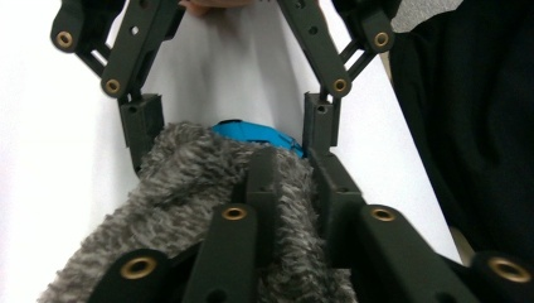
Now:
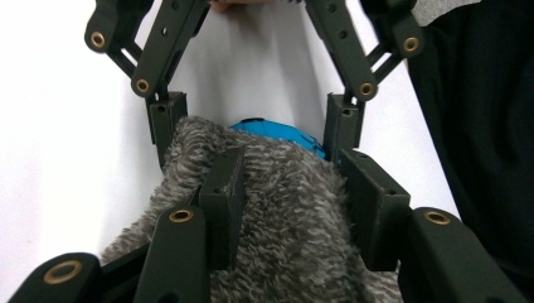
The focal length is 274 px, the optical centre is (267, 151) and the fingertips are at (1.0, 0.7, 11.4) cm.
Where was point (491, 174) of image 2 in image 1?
[475, 173]
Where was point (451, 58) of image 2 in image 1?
[431, 62]
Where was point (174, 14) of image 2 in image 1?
[142, 12]
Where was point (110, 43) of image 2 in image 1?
[77, 43]
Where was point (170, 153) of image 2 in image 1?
[150, 157]
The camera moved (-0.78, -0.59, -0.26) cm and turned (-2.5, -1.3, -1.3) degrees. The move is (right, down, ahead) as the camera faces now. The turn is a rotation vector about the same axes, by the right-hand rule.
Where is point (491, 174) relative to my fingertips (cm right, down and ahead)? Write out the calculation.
Match in image 1: (475, 173)
Lens distortion: small
With the camera's turn undone = (475, 173) rotated by (2.5, 1.3, 1.3) degrees = (484, 166)
Parallax in y = 166 − 174 = -8 px, too small to triangulate
Depth ≈ 21.0 cm
Right of the camera ≈ 17.4 cm
Down from the camera ≈ 1.8 cm
From the fingertips = (right, down, depth) − fingertips = (17.4, 1.8, 21.0) − (1.0, 0.7, 11.4) = (16.4, 1.1, 9.6) cm
Would the fingertips close on that exact spot? no
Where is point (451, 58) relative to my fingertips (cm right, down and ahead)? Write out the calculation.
Match in image 1: (431, 62)
Lens distortion: small
With the camera's turn undone = (431, 62) rotated by (2.5, 1.3, 1.3) degrees = (444, 51)
Parallax in x = 444 − 451 = -7 px, too small to triangulate
Depth ≈ 26.8 cm
Right of the camera ≈ 18.2 cm
Down from the camera ≈ -9.2 cm
From the fingertips = (right, down, depth) − fingertips = (18.2, -9.2, 26.8) − (1.0, 0.7, 11.4) = (17.2, -9.9, 15.4) cm
Would the fingertips close on that exact spot? no
